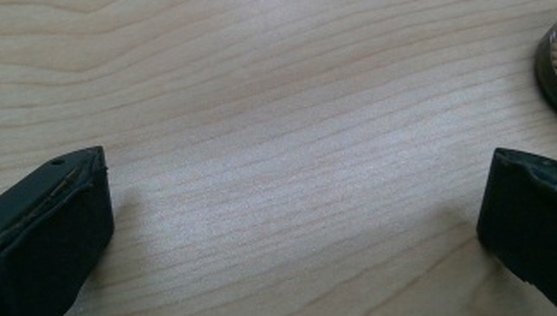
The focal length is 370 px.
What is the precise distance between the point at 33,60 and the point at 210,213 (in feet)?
0.25

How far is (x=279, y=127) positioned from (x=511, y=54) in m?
0.08

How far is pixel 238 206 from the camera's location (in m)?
0.10

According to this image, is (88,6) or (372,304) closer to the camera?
(372,304)

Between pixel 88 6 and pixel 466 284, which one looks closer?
pixel 466 284

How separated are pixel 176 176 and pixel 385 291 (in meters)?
0.06

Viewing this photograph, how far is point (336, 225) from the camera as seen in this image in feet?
0.32

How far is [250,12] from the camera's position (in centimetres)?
12.5

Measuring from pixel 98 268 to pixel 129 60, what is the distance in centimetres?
6.3

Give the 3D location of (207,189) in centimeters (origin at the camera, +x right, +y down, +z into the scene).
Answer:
(-1.9, 0.8, 9.9)

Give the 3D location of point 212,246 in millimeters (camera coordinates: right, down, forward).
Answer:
(-17, 22, 93)

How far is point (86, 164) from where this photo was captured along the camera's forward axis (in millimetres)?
71

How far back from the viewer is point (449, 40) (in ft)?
0.41

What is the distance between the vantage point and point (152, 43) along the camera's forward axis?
118 millimetres

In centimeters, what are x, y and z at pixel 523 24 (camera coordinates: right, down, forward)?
(8.1, -4.4, 12.7)

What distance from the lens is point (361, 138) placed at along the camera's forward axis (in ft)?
0.35

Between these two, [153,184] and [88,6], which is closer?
[153,184]

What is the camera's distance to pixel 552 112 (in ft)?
0.37

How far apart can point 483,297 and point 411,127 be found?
0.05 meters

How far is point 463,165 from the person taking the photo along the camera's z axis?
10.5cm
